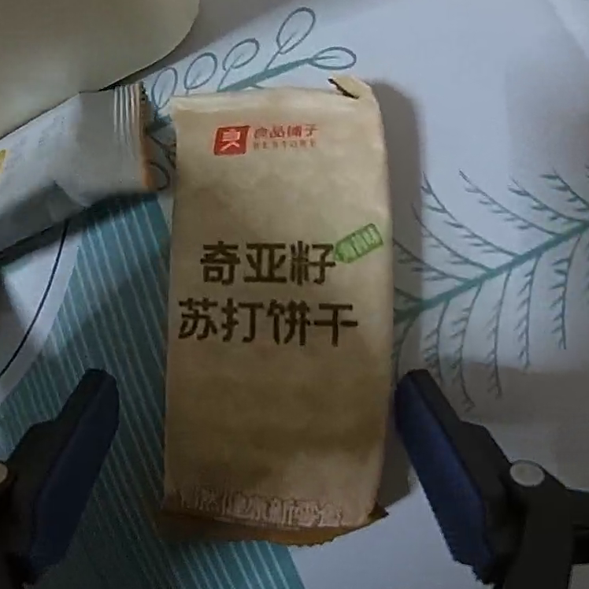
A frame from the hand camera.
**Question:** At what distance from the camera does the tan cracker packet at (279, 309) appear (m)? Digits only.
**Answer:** 0.116

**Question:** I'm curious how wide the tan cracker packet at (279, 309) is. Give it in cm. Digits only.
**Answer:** 5.6

